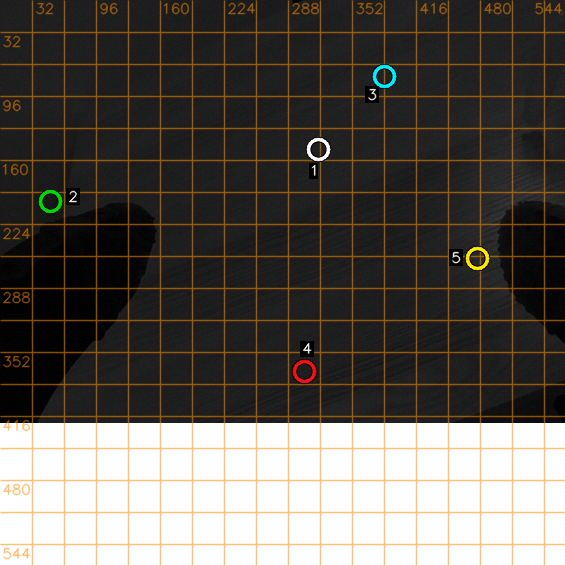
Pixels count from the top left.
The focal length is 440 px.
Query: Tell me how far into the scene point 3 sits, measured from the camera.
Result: Point 3 sits about 46.8cm away.
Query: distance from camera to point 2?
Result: About 62.5cm.
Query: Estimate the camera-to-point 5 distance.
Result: The camera is 30.7cm from point 5.
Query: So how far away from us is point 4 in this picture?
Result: Point 4 sits about 30.4cm away.
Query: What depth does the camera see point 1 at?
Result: That's 43.4cm.
